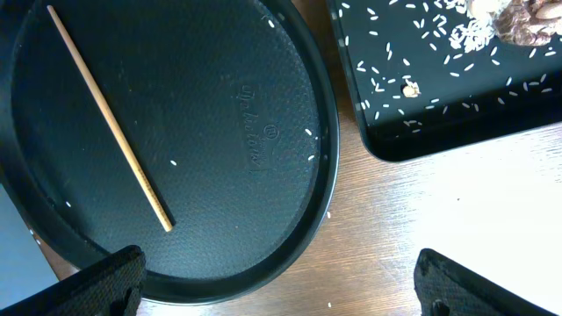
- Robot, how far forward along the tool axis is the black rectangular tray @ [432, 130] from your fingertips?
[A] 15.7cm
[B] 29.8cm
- A
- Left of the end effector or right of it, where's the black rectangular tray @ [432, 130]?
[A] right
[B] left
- A
